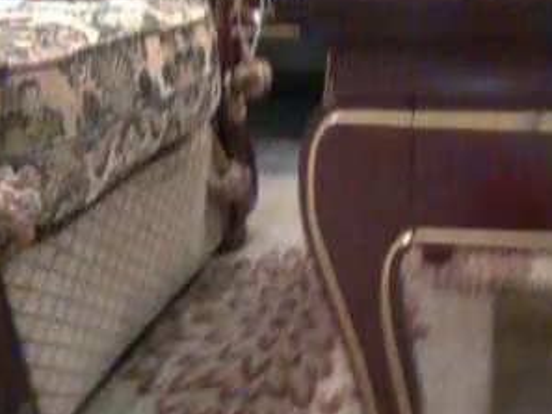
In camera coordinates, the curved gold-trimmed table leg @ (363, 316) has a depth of 666 millimetres.
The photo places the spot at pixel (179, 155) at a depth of 1246 millimetres.
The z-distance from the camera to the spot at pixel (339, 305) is 669 millimetres.
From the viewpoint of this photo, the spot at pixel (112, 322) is 1061 millimetres away.
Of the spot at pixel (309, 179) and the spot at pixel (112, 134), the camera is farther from the spot at pixel (112, 134).
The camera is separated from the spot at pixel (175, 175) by 1235 millimetres.
